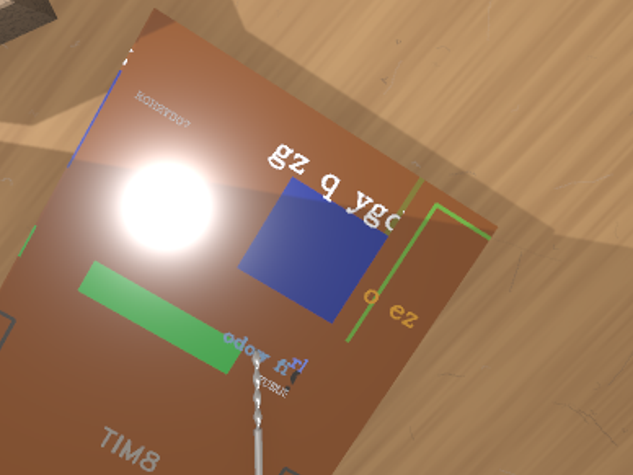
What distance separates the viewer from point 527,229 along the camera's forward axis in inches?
10.81

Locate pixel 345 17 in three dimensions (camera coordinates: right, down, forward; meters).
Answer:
(0.010, -0.077, 0.260)

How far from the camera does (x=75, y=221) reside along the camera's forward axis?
25.6 centimetres

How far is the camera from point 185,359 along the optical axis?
266 mm

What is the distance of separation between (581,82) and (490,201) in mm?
53

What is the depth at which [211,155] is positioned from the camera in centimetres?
25.3

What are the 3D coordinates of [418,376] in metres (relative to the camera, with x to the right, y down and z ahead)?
(0.040, 0.055, 0.284)

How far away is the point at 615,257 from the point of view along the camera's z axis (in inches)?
10.91

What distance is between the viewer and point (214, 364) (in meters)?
0.266

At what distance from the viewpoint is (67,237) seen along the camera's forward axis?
0.257 metres

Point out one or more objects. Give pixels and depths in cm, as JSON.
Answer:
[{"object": "book", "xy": [172, 322], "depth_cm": 26.3}]

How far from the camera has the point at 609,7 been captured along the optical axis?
261 mm
